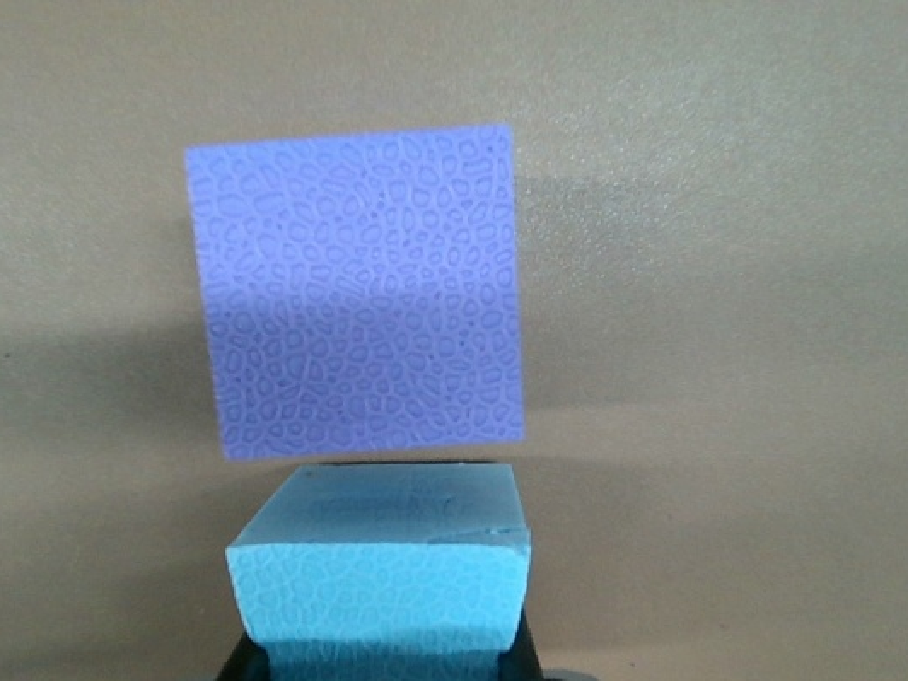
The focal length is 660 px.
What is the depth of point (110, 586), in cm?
19.0
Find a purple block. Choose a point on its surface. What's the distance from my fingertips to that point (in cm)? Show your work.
Where the fingertips would meet: pixel (392, 652), depth ≈ 16.4 cm
Purple block: pixel (357, 255), depth ≈ 14.5 cm
Forward = object depth - fingertip depth = 14.5 - 16.4 = -1.9 cm
Right of the fingertips ≈ -0.6 cm
Down from the fingertips ≈ -9.4 cm
Distance = sqrt(forward^2 + right^2 + down^2) = sqrt((-1.9)^2 + (-0.6)^2 + (-9.4)^2) = 9.6 cm
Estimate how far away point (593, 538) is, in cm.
18.9
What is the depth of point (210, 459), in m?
0.182
